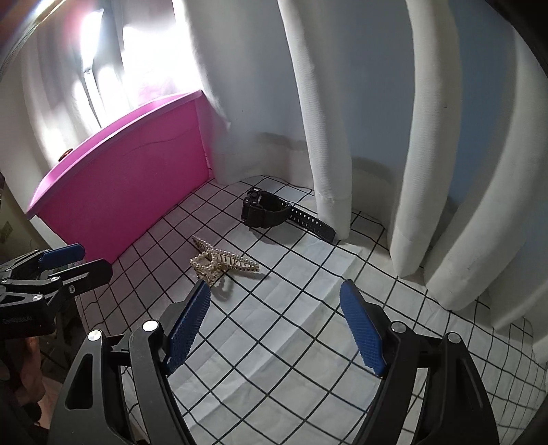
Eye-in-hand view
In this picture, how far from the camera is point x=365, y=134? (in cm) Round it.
Approximately 23 cm.
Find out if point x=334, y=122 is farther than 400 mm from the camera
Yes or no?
No
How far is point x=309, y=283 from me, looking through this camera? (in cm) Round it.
Its depth is about 25 cm.
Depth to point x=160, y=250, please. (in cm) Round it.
31 cm.
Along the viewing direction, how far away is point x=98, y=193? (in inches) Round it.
The camera is 9 in from point x=98, y=193.
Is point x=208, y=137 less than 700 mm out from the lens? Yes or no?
Yes
